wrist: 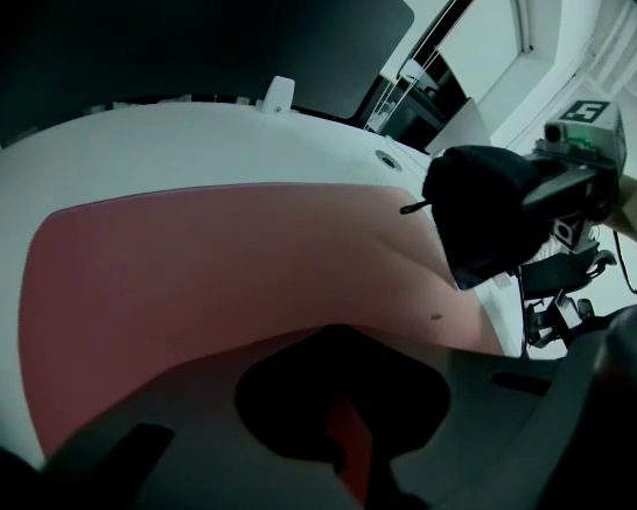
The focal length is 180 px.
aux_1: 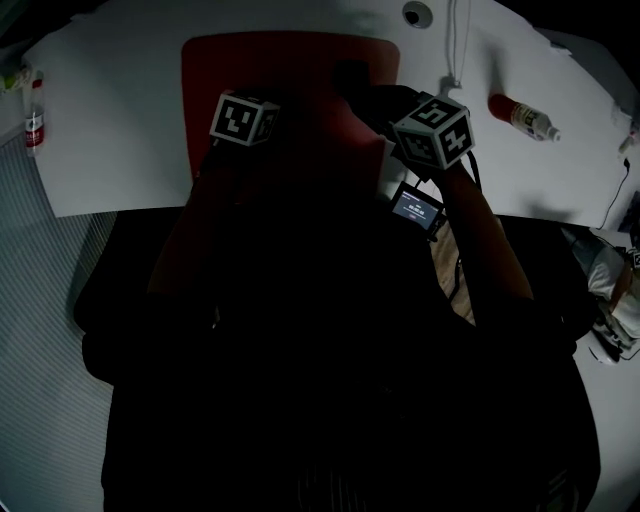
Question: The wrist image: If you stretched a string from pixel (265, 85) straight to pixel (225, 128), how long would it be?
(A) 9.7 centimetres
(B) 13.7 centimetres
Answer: (A)

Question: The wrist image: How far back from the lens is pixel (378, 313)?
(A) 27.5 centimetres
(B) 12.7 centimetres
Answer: (B)

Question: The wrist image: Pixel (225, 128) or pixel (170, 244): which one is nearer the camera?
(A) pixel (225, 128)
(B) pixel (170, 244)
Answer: (B)

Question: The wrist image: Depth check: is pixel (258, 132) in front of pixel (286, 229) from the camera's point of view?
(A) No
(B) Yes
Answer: (A)

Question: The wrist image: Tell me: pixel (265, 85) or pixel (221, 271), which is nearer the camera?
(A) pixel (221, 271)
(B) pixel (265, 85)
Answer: (A)

